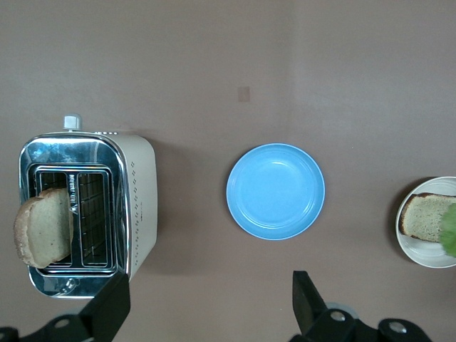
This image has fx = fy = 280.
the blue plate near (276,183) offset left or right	right 0.103 meters
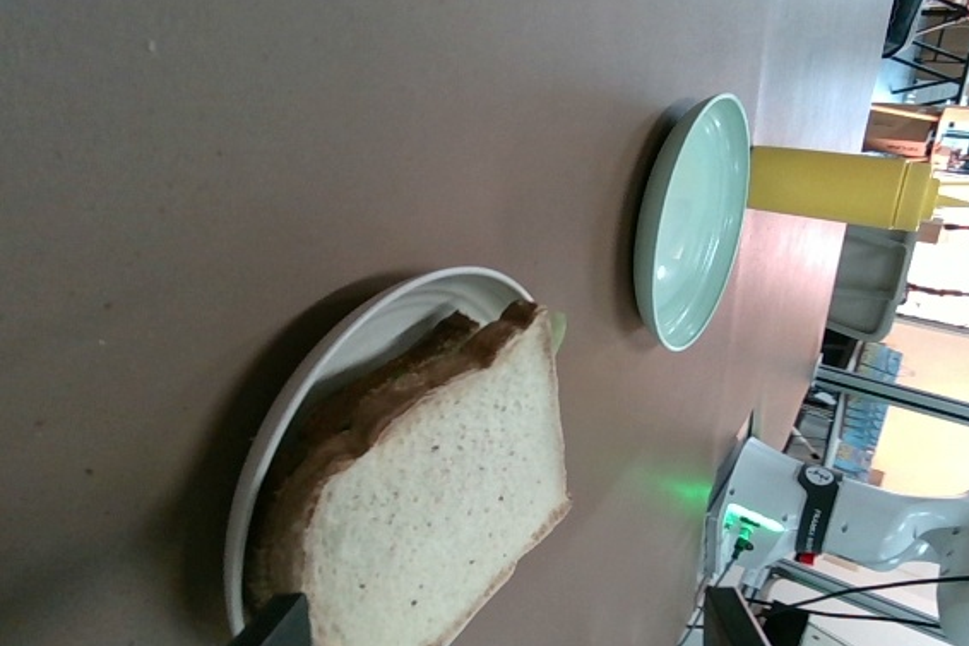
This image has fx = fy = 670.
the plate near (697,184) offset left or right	right 0.127 meters
